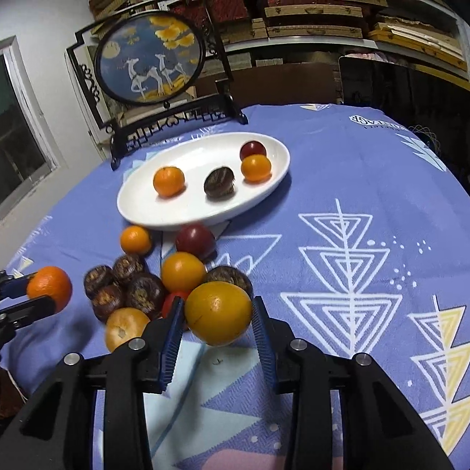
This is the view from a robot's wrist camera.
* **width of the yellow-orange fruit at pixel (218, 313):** 3.7 centimeters
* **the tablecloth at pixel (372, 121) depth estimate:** 38.7 centimeters
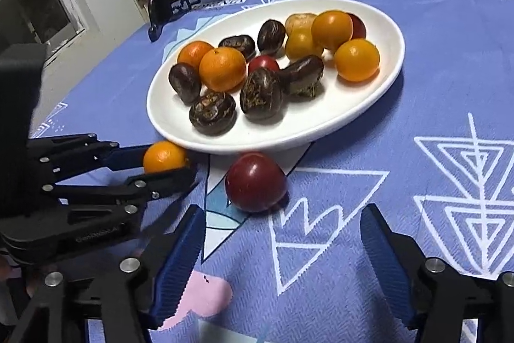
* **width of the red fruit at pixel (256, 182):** 3.7 centimeters
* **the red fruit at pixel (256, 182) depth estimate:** 16.4 centimeters
